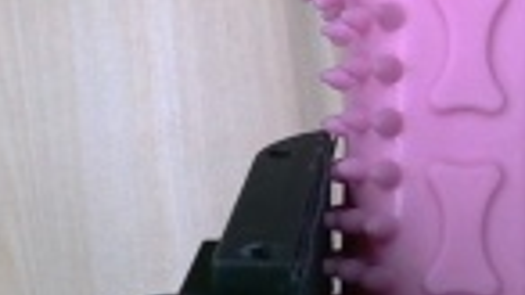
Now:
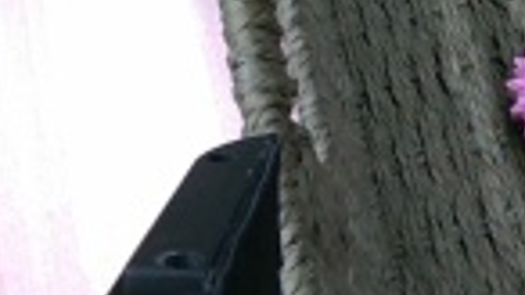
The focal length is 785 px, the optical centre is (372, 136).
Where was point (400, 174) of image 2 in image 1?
hidden
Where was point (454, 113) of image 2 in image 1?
hidden
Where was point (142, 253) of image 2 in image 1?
on the gripper
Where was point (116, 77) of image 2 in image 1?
[204, 17]
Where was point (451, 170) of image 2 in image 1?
hidden
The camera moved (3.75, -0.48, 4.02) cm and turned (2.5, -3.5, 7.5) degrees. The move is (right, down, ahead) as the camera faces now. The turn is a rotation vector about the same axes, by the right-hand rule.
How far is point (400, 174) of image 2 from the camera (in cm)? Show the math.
In image 1: hidden, so can't triangulate
Depth: about 24.1 cm
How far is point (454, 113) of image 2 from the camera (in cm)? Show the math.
In image 1: hidden, so can't triangulate
Depth: about 24.3 cm
